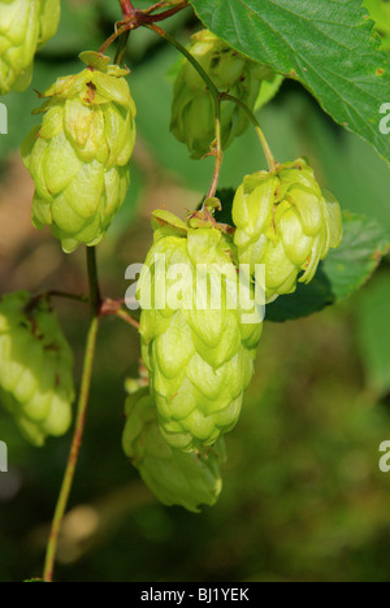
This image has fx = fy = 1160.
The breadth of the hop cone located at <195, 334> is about 0.8 in.
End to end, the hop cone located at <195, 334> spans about 1.4 in.
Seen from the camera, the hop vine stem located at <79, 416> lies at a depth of 9.5 in.
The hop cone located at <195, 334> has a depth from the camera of 7.4 in.
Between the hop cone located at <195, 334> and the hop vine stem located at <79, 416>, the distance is 2.3 in.
